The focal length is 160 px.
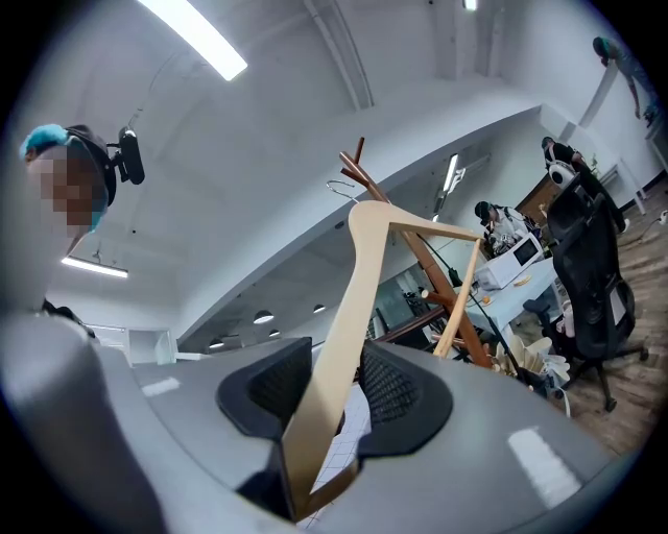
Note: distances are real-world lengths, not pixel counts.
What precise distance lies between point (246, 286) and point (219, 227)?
125.7 cm

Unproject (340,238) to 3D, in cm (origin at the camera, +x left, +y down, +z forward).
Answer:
(-11.2, -70.9, 440.2)

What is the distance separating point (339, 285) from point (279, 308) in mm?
2705

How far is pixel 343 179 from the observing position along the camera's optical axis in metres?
1.49

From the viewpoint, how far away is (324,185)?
5.212ft

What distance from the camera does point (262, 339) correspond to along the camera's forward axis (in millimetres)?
5936

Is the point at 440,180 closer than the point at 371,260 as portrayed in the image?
No

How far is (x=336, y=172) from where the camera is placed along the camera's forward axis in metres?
1.56

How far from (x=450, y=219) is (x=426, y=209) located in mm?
1541

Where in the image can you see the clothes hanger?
(361, 281)

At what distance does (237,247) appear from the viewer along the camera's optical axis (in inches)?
76.45

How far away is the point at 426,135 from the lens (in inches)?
48.48

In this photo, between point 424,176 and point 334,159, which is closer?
point 334,159

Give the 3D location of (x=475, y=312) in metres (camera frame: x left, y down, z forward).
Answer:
(-1.189, 0.421, 1.061)

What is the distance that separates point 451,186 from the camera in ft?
9.76

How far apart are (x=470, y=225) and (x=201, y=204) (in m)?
7.16

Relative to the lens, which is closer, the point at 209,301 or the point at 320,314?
the point at 209,301

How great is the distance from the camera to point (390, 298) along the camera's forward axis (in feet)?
20.38
